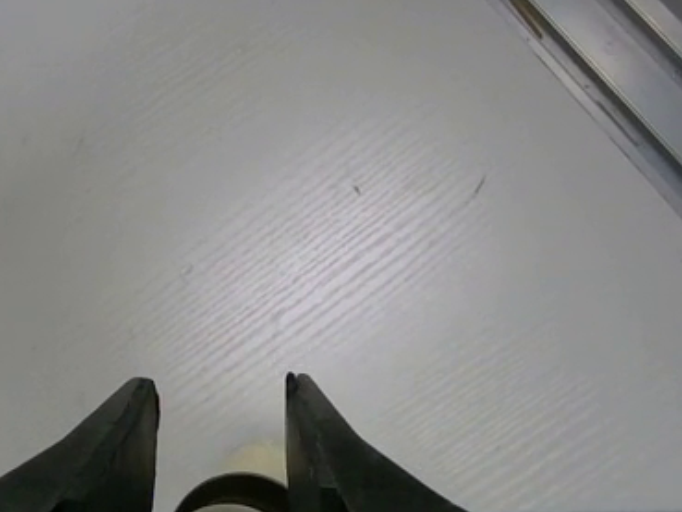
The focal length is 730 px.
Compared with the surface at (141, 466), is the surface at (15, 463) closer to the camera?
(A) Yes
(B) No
B
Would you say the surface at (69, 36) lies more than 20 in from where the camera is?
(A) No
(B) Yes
A
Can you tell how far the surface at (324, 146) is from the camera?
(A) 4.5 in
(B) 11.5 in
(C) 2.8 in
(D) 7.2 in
B
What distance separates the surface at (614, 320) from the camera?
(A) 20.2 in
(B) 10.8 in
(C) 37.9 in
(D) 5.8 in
B
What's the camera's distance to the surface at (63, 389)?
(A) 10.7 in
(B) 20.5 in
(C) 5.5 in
A
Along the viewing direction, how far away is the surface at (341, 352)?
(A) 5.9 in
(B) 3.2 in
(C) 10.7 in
C
